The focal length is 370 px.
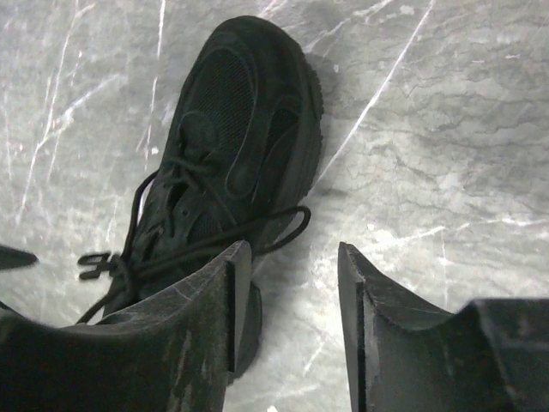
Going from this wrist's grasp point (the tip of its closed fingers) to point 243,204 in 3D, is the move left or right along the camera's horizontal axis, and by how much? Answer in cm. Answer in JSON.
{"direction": "left", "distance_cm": 2.6}

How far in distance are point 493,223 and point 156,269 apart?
0.649 ft

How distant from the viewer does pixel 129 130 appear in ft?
1.151

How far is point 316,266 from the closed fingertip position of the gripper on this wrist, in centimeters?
12.8

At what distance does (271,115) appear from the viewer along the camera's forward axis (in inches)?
8.45

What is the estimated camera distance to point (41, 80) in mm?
406

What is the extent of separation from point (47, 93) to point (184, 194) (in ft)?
0.914

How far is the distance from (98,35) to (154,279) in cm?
25.7

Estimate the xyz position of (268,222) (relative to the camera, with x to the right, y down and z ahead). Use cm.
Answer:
(-0.3, 1.1, 23.7)

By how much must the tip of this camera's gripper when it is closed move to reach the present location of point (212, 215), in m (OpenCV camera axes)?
(-0.044, -0.012, 0.071)

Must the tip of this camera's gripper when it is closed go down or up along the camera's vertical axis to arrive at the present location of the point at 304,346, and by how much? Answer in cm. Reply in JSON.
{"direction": "down", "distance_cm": 9.0}

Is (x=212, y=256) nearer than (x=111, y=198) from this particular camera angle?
Yes

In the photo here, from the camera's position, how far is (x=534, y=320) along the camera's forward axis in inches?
1.20

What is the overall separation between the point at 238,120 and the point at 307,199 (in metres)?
0.084

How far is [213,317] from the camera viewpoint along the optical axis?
0.311 feet

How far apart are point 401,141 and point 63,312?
419 mm

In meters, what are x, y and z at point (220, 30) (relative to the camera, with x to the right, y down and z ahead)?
(-0.031, -0.101, 0.216)

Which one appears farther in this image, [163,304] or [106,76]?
[106,76]

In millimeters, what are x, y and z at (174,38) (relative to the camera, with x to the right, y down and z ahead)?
(-81, -137, 310)

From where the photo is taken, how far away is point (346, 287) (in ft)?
0.386

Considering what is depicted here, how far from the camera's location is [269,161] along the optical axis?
22.2 cm

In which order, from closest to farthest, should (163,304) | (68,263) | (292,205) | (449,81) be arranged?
(163,304)
(449,81)
(292,205)
(68,263)

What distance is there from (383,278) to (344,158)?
6.40 inches

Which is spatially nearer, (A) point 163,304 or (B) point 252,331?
(A) point 163,304

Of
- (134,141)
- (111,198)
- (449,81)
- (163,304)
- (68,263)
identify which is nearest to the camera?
(163,304)

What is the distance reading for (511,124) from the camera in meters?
0.197

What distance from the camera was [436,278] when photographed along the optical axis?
0.753ft
